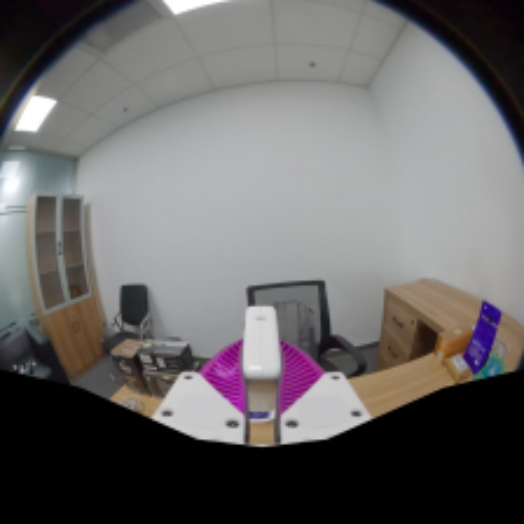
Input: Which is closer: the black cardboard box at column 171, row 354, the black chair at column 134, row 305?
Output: The black cardboard box.
